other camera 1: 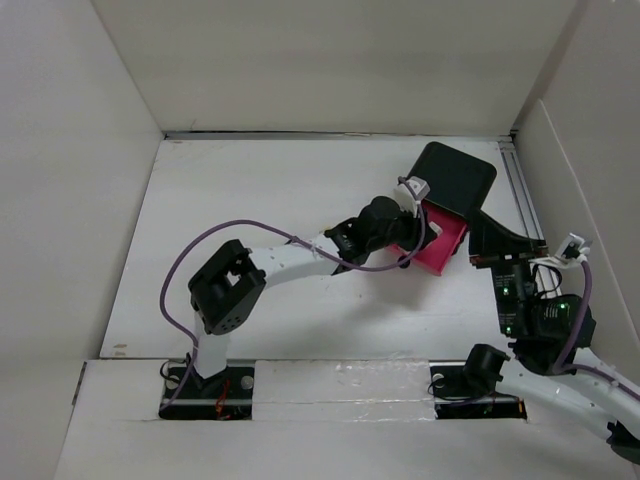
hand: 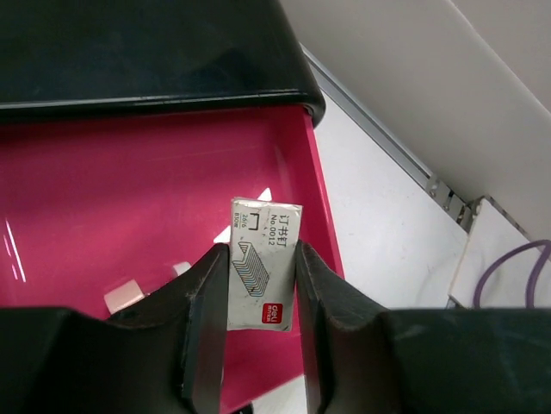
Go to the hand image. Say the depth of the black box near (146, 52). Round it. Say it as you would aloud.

fifteen centimetres

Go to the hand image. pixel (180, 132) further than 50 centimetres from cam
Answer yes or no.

no

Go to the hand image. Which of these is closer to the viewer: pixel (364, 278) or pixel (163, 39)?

pixel (163, 39)

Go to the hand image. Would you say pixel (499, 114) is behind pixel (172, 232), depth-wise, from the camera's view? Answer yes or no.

yes

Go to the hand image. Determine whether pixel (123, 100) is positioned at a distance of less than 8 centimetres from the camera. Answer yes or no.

no

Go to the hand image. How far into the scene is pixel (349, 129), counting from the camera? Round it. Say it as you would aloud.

forty-five centimetres

